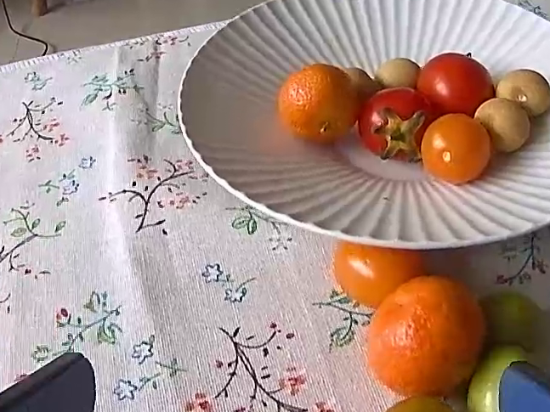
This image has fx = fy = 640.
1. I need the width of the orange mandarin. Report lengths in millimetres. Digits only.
40
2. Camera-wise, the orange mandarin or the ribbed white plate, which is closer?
orange mandarin
